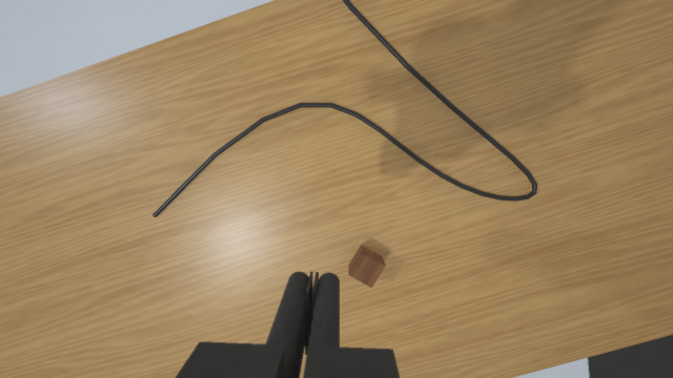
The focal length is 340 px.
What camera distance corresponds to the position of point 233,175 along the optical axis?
0.804 feet

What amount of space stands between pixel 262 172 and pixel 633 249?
275 mm

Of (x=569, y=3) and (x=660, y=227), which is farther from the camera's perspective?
(x=660, y=227)

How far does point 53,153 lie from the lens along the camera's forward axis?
244 millimetres

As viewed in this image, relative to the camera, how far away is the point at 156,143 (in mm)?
242

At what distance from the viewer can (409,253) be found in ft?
0.83

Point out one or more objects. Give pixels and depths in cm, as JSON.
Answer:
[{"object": "block", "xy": [366, 266], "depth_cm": 23.5}]

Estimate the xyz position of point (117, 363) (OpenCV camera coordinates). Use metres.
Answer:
(-0.173, 0.138, 0.270)

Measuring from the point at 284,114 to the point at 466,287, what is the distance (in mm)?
184

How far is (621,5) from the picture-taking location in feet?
0.73

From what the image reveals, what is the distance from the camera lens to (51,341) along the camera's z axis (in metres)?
0.27

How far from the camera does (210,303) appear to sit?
0.26m

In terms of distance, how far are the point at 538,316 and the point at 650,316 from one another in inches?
3.27

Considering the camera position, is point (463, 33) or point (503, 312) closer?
point (463, 33)

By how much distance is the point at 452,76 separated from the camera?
23.2 cm

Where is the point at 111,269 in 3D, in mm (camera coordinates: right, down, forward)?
(-169, 60, 257)

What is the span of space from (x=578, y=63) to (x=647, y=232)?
13.3cm

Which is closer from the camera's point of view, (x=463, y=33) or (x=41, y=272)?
(x=463, y=33)
